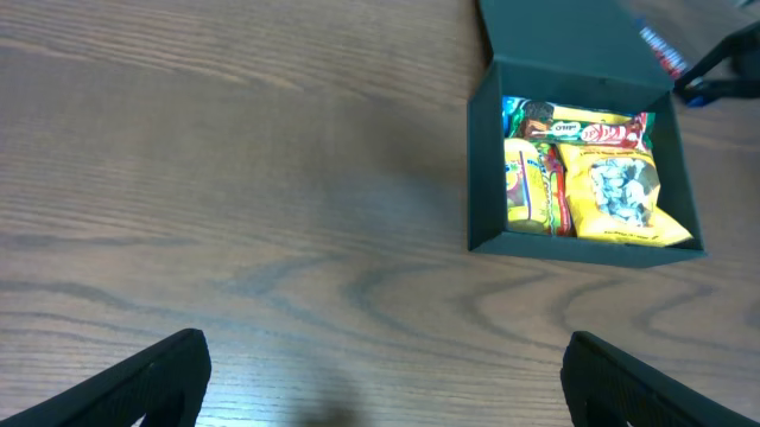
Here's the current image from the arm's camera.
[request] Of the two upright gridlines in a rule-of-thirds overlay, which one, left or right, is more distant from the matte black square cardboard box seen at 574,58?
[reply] Left.
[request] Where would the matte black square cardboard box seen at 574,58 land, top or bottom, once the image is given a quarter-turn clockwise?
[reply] Bottom.
